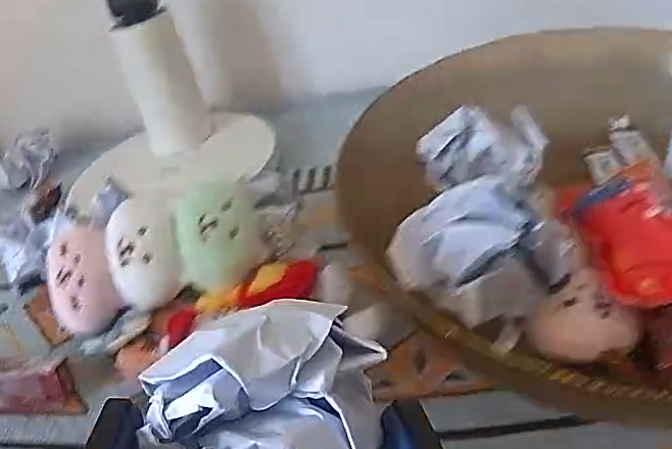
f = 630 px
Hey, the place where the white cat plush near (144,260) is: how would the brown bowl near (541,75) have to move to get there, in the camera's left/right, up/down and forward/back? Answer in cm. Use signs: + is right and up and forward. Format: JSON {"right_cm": -21.7, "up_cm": -10.6, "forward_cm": -3.8}
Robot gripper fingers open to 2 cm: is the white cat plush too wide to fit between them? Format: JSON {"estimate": true}
